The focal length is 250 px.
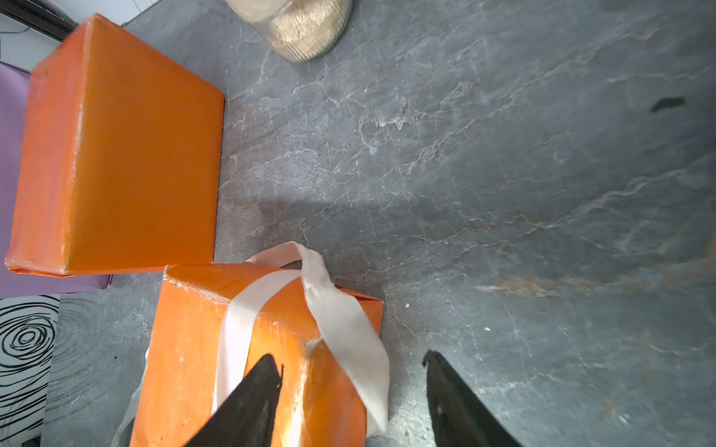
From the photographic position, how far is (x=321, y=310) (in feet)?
0.392

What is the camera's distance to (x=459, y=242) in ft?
0.507

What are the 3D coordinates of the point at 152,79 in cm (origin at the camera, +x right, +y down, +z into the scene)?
(-16.7, -11.3, 21.1)

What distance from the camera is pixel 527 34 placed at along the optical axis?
0.482 feet

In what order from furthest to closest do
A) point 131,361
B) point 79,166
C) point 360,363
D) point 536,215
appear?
point 131,361 > point 79,166 > point 536,215 > point 360,363

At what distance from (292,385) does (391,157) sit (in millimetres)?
141

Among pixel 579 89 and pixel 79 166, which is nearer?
pixel 579 89

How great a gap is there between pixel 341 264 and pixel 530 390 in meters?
0.130

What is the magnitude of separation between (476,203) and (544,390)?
98 mm

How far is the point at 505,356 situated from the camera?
5.45 inches

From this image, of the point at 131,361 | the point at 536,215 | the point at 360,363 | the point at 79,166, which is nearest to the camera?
the point at 360,363

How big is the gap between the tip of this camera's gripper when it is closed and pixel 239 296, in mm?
74

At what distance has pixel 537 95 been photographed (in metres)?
0.142

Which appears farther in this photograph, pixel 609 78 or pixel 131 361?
pixel 131 361

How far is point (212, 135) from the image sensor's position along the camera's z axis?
0.854 feet

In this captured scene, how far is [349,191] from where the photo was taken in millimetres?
193

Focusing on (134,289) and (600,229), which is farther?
(134,289)

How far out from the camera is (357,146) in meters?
0.194

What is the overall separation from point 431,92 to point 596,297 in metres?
0.143

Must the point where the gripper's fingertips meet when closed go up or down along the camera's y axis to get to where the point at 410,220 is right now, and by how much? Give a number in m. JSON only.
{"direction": "up", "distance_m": 0.052}

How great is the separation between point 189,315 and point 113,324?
324mm

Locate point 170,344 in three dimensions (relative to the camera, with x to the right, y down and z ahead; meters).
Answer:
(-0.110, 0.070, 0.153)

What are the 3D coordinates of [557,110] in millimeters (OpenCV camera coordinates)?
(114, -58, 137)

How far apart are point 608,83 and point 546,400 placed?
0.156 metres

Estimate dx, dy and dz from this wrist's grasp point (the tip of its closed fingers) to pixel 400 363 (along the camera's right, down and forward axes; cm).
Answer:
(3.2, 3.6, 7.0)

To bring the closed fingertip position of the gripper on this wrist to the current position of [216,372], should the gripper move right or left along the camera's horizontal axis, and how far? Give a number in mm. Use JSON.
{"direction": "left", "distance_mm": 69}

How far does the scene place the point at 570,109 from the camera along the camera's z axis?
0.135 m
